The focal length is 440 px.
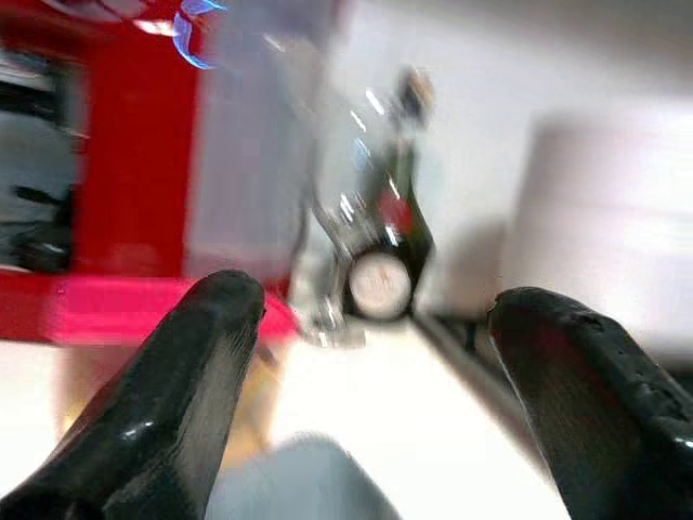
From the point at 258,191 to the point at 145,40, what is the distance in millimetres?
106

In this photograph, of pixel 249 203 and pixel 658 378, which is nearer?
pixel 658 378

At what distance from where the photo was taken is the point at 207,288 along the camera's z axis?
0.278ft

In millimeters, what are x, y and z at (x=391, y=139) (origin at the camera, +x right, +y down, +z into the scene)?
(44, -111, 427)

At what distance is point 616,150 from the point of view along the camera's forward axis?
0.312 m

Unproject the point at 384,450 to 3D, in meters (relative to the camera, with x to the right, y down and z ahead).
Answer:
(0.019, 0.100, 0.220)

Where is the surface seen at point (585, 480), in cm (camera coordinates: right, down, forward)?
(3.8, 3.6, 6.9)

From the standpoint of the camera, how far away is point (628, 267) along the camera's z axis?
30.9 cm

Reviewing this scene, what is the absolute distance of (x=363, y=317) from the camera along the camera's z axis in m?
0.423

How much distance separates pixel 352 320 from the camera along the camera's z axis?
0.413m

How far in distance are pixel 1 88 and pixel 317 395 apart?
30.4cm

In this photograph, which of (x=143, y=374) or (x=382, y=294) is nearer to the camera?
(x=143, y=374)

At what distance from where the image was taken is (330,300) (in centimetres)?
40.5

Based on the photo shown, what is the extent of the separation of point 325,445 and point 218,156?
0.584 feet

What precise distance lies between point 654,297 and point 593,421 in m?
0.299

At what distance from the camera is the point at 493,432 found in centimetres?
26.2

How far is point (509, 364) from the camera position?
0.321ft

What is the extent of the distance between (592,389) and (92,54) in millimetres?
290

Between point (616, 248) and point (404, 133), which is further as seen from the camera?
point (404, 133)

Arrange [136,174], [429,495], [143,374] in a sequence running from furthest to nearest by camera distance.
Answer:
1. [136,174]
2. [429,495]
3. [143,374]

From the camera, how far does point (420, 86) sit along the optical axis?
0.414 metres

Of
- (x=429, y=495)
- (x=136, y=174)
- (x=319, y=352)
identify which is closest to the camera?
(x=429, y=495)

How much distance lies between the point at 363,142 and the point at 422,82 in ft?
0.272
